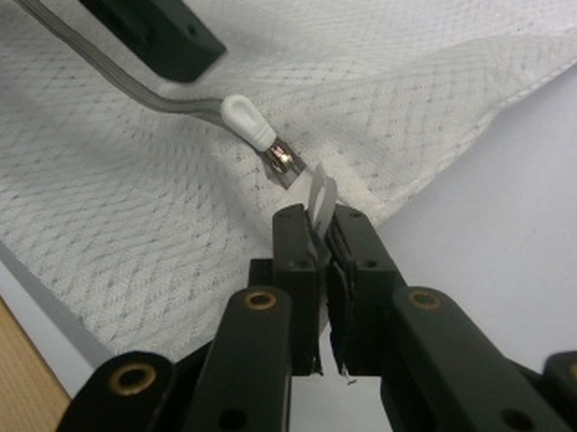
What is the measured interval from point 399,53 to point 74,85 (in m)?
0.181

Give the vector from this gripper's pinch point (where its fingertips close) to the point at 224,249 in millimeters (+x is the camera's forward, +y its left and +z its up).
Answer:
(43, 32, -7)

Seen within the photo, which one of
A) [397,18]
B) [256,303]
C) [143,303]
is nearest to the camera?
[256,303]

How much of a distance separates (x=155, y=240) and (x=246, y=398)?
0.403 feet

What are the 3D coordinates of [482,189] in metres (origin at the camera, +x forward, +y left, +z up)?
(0.189, -0.093, 0.013)

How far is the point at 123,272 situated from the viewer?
0.483ft

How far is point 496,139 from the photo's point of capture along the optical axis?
0.204m

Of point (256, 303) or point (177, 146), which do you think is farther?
point (177, 146)

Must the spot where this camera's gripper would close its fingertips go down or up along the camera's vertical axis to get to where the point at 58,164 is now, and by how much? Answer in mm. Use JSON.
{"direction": "up", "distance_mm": 30}

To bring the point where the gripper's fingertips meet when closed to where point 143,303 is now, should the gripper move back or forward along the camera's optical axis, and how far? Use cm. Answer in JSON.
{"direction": "forward", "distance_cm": 2.4}

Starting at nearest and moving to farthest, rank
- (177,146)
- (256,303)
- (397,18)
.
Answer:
(256,303) → (177,146) → (397,18)

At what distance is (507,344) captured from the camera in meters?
0.157

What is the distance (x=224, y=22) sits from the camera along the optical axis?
227 millimetres

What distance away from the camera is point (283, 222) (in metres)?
0.095

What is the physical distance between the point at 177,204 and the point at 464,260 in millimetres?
128

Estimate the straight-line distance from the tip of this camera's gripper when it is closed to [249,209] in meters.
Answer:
0.045

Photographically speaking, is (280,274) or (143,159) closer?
(280,274)

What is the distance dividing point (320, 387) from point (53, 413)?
9.7 cm

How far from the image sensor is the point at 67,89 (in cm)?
19.8

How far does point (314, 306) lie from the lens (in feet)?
0.250

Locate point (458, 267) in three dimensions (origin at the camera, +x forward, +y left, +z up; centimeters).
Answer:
(17.1, -7.4, -2.2)

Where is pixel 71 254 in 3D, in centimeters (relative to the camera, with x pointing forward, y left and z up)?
(15.3, 8.6, -1.5)

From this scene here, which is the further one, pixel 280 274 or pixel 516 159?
pixel 516 159

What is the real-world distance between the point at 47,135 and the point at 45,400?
0.118 m

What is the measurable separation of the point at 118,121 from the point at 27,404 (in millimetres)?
126

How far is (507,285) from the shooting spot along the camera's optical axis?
0.168 metres

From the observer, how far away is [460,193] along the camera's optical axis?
18.7 centimetres
